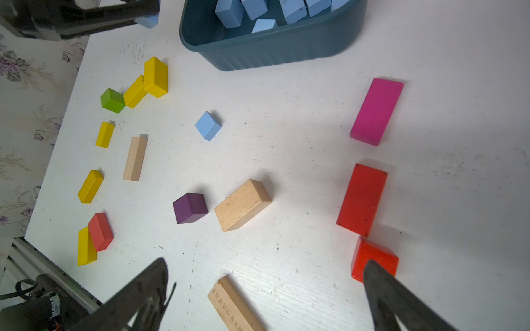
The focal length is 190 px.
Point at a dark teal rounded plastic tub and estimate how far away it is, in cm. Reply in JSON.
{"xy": [319, 36], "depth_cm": 19.8}
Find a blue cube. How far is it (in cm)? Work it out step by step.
Pixel: (208, 127)
Edges: (199, 119), (216, 133)
Size in pixels = √((216 − 199)² + (133 − 119)²) = 22 px
Real size ≈ 3.3 cm
Depth = focal length × real size ÷ size in pixels = 190 × 3.3 ÷ 22 = 28.5 cm
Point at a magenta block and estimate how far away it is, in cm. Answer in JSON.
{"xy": [381, 98], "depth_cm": 18.6}
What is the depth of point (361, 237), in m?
0.181
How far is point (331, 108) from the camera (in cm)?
21.9
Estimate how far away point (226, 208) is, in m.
0.216
